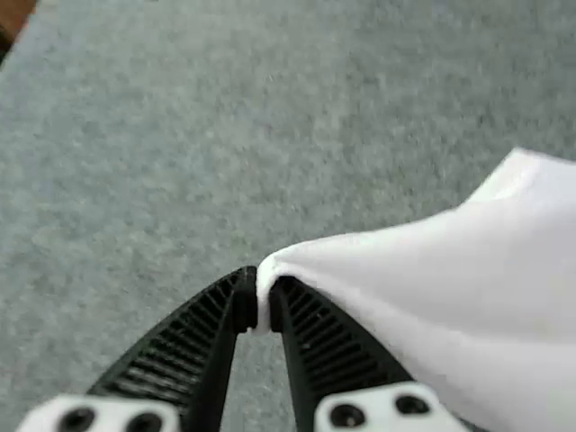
### Give the range difference of the spot at pixel column 238, row 73 relative to the spot at pixel column 312, row 322.
0.240 m

### Depth of the spot at pixel column 412, row 216 from the viewer?
0.247 m

### Estimate the distance that separates the spot at pixel column 390, row 397 and the spot at pixel column 238, row 73.
0.314 m

### What's the distance from my viewpoint to the spot at pixel column 390, row 397?
0.076 m

### Quick one: depth of the spot at pixel column 127, row 238?
0.320 m

### Measure the spot at pixel column 127, row 238 to the spot at pixel column 39, row 21, straight line.
0.384 m

### How far is the spot at pixel column 252, row 167 away from the spot at pixel column 312, row 322?
0.208 m

